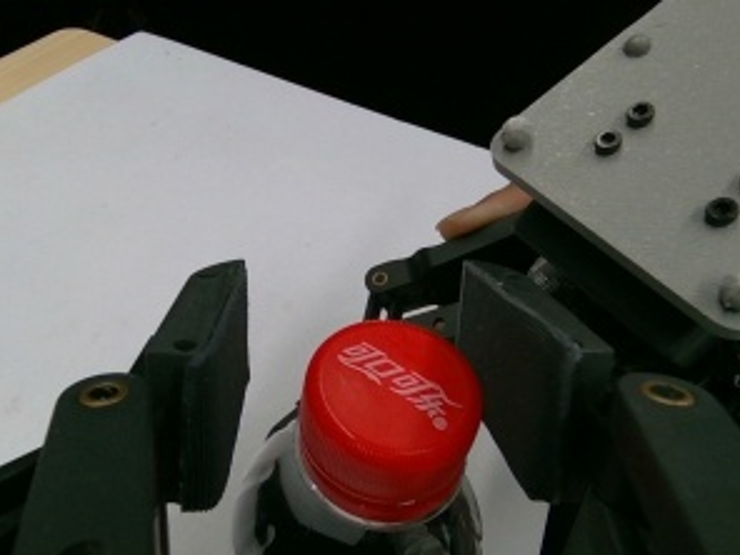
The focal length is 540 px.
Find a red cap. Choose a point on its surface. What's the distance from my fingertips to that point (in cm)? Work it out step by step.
Where the fingertips would meet: pixel (366, 309), depth ≈ 11.2 cm
Red cap: pixel (393, 401), depth ≈ 8.8 cm
Forward = object depth - fingertip depth = 8.8 - 11.2 = -2.4 cm
Right of the fingertips ≈ 0.2 cm
Down from the fingertips ≈ 1.4 cm
Total distance = √(forward² + right² + down²) = √((-2.4)² + 0.2² + 1.4²) = 2.8 cm
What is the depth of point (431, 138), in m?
0.492
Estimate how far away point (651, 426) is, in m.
0.065
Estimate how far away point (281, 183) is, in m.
0.429
